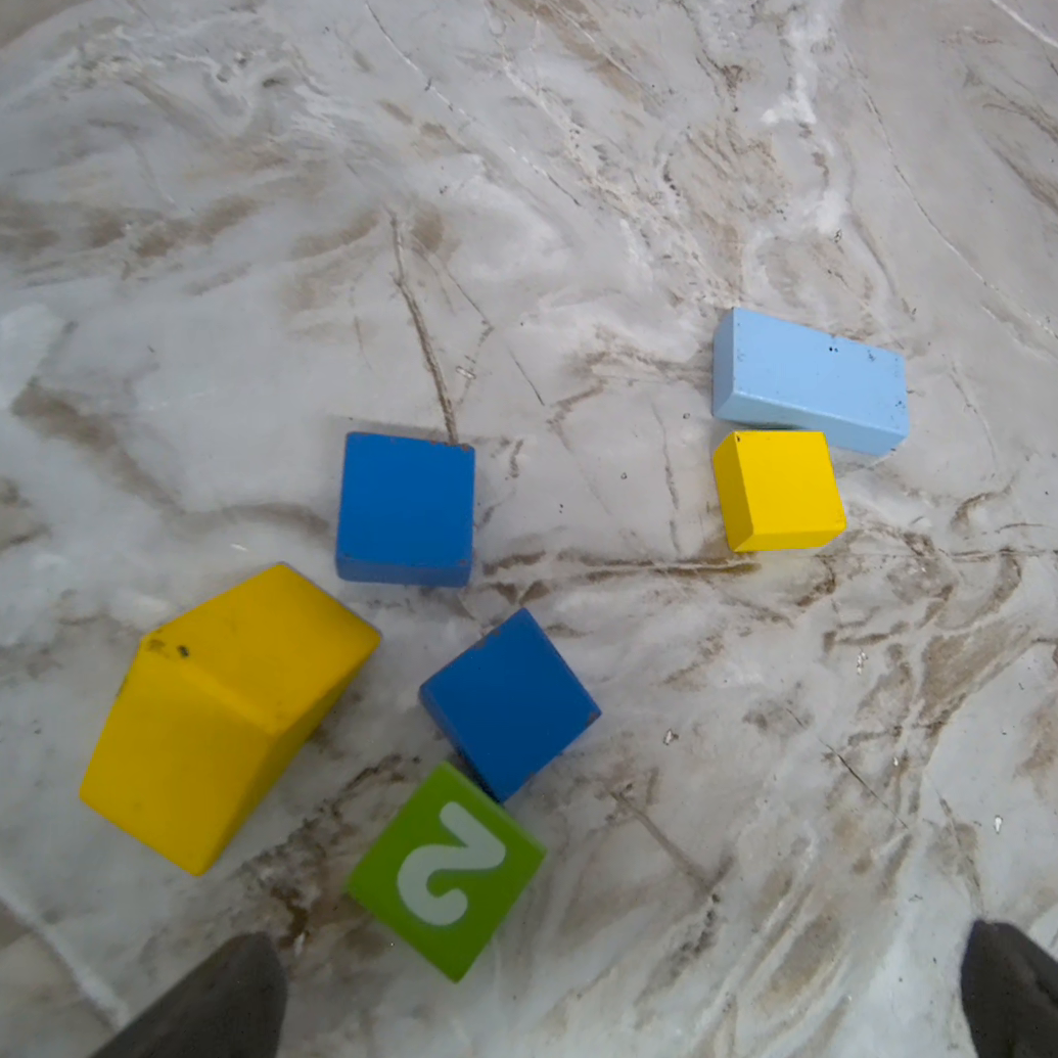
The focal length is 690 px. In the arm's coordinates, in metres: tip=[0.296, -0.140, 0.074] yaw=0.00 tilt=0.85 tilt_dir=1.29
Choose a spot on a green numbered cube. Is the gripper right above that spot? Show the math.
Green numbered cube: at (447, 871)
Where the gripper would land: (527, 929)
Gap right in the picture ≈ -0.019 m
Gap up in the picture ≈ 0.012 m
Picture right, in the arm's axes = (cos(yaw), sin(yaw)) = (cos(0.00), sin(0.00)) = (1.000, 0.000)
Picture up, in the arm's axes = (-sin(yaw), cos(yaw)) = (0.000, 1.000)
Move = gap right × picture right + gap up × picture up = -0.019 × (1.000, 0.000) + 0.012 × (0.000, 1.000) = (-0.019, 0.012) m
New position = tip + move = (0.296, -0.140) + (-0.019, 0.012) = (0.277, -0.128) m
Length of the move = √((-0.019)² + 0.012²) = 0.022 m
Lined up (within 0.02 m)? 0.022 ≥ 0.02, so no
